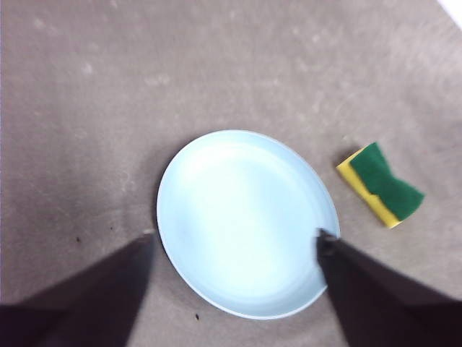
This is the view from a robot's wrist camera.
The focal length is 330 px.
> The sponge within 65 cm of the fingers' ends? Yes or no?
Yes.
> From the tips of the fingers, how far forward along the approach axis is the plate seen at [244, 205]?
21.6 cm in the pointing direction.
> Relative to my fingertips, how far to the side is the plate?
It comes to 0.9 cm right.
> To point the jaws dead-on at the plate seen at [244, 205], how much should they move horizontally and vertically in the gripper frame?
You'd move 0.9 cm right and 9.0 cm down.
